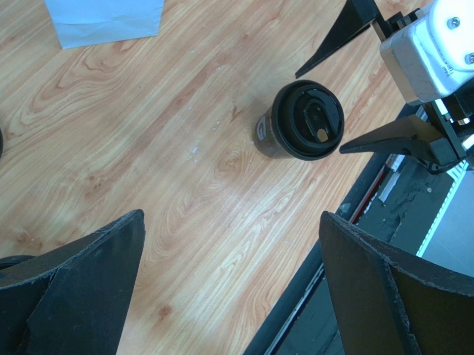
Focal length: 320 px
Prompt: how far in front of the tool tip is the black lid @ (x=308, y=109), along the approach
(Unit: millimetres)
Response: Still 194 mm.

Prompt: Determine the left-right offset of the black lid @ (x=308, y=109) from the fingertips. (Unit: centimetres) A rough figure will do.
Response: Maybe 8 cm to the right.

